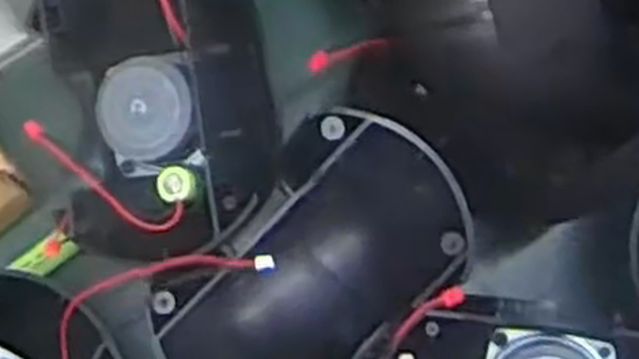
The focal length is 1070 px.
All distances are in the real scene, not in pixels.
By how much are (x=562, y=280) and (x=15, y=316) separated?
0.246m

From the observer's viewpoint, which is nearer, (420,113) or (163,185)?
(163,185)

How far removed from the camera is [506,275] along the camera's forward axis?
0.497 m

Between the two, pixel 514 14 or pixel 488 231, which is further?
pixel 488 231

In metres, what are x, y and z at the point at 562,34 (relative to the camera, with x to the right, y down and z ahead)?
(0.096, -0.058, 0.434)

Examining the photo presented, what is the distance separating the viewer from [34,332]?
0.452 m

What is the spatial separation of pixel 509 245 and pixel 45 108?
229 mm

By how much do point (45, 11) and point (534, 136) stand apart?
0.679 feet

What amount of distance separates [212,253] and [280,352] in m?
0.065

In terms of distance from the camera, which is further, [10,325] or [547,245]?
[547,245]

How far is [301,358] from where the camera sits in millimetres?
466

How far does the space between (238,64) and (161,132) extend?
44 mm

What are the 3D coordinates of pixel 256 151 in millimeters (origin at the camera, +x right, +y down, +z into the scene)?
(-27, -12, 450)

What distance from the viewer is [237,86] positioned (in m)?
0.447

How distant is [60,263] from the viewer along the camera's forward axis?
1.491ft

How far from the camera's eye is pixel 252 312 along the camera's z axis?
457 millimetres

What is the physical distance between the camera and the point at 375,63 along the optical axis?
47.9cm

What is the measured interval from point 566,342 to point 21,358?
0.753 ft

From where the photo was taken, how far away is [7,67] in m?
0.505

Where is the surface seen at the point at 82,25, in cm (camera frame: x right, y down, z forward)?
(-10.2, -6.6, 45.3)

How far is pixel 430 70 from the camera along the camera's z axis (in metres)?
0.462
